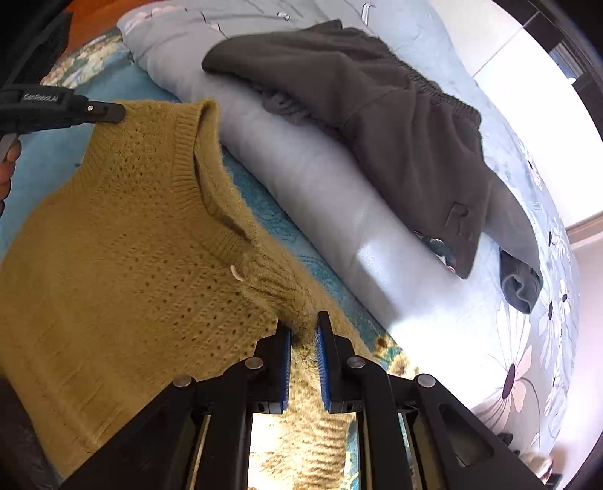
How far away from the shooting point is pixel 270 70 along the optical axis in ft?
0.544

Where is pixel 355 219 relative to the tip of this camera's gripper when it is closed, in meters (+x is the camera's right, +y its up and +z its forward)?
(0.043, 0.070, 0.052)

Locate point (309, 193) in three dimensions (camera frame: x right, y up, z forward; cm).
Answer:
(0.7, 5.5, 18.4)

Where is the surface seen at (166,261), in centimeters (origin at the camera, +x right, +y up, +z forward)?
(-8.0, -0.1, 12.1)

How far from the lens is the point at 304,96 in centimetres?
17.5

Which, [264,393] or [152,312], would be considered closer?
[264,393]

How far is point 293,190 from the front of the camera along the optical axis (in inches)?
7.37

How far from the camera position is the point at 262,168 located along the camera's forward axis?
0.636ft

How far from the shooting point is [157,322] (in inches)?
4.46

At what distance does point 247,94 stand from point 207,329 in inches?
8.82

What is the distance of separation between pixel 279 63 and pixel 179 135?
13.1 cm

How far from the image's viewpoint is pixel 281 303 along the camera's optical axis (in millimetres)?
113

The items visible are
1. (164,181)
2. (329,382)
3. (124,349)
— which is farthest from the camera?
(164,181)

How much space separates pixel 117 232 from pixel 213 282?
0.238 feet

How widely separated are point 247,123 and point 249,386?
0.216 m

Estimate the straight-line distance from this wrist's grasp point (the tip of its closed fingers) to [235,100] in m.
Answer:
0.222

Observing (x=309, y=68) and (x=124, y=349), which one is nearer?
(x=124, y=349)

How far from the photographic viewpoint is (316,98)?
176mm

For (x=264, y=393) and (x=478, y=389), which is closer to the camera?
(x=264, y=393)

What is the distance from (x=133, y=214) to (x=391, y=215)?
0.199 m

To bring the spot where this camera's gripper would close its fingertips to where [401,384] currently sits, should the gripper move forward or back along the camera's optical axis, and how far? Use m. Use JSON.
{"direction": "back", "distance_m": 0.062}

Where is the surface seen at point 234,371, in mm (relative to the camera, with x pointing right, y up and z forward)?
(-22, -37, 68)

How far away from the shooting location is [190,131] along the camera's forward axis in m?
0.123

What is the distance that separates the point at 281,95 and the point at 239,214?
14.1cm

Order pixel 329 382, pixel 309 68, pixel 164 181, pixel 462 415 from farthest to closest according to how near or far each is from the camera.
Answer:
pixel 309 68 > pixel 164 181 > pixel 329 382 > pixel 462 415

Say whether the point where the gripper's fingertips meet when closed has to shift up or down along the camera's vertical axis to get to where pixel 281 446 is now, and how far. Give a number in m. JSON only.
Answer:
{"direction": "down", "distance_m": 0.084}

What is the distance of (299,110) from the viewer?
184mm
